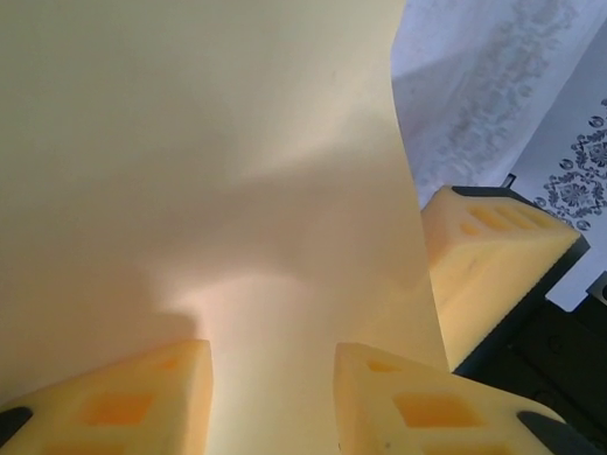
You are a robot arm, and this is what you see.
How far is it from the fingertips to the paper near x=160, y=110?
It measures 6.0 cm.
